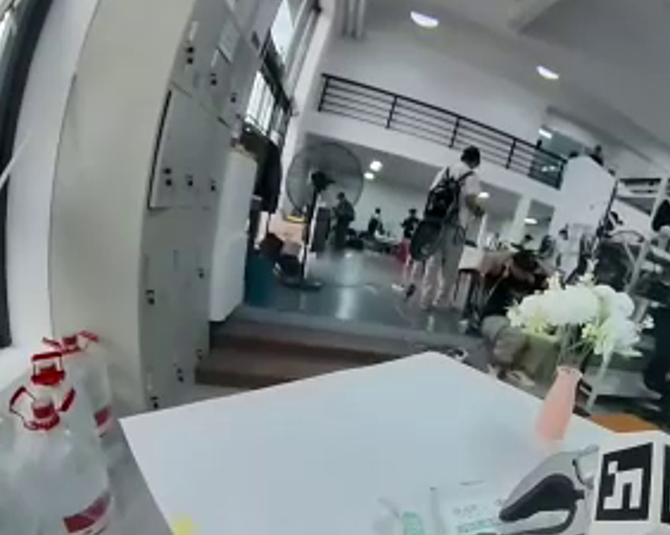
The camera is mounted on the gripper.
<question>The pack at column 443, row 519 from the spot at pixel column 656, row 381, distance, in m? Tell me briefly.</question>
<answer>It comes to 3.06 m.</answer>
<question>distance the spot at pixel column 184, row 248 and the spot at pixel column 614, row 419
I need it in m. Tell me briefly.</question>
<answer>Somewhere around 2.46 m.</answer>
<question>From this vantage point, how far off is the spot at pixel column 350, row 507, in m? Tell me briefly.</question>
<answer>0.35 m.</answer>
